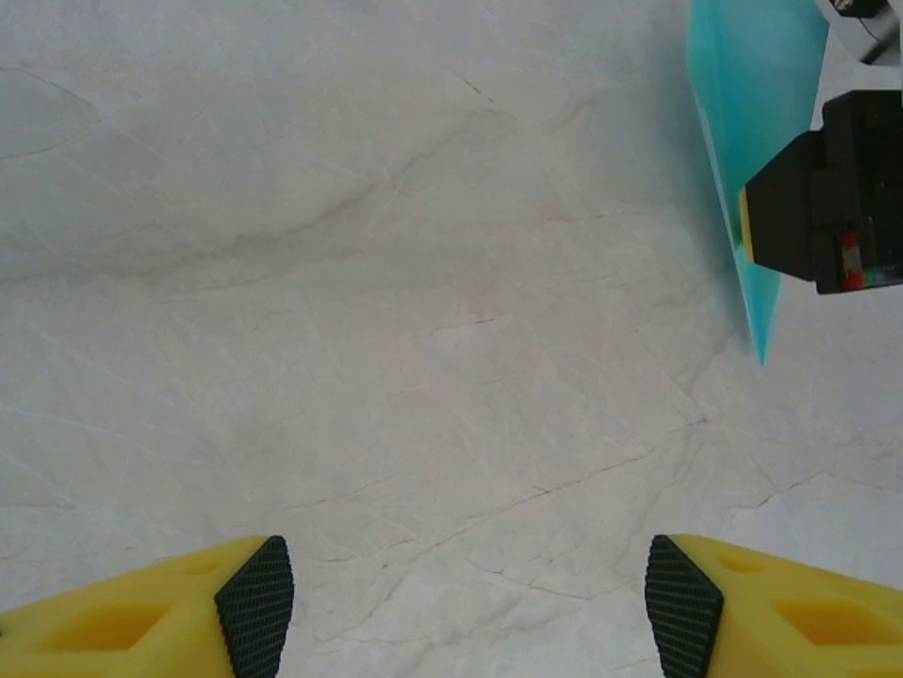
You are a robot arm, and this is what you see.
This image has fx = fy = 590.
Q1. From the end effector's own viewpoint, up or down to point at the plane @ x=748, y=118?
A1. Up.

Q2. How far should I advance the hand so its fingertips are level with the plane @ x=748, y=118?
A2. Approx. 23.7 cm.

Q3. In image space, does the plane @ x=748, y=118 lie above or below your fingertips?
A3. Above.

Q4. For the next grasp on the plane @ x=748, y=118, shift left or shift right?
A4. Right.

